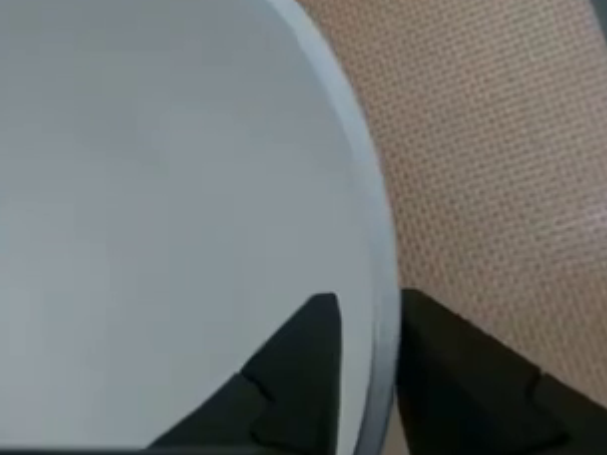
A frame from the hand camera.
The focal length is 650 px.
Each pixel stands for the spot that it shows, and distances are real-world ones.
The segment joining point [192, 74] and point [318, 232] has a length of 1.7 inches.
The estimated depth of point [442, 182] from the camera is 6.3 inches.
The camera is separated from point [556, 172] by 5.9 inches.
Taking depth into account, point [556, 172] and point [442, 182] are 1.0 inches apart.
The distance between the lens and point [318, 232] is 5.1 inches.
